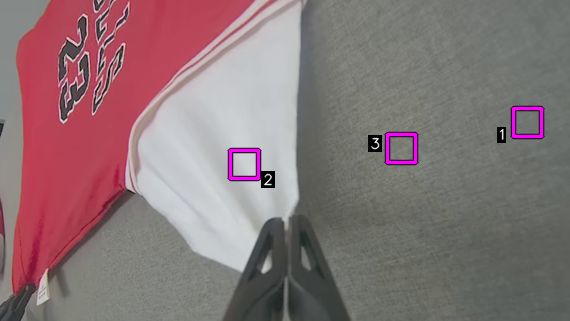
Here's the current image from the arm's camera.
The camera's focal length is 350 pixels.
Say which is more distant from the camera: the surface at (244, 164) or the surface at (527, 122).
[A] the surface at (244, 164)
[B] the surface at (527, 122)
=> A
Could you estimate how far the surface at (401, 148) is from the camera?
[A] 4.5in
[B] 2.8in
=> A
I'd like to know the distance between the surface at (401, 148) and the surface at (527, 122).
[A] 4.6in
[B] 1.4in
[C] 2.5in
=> B
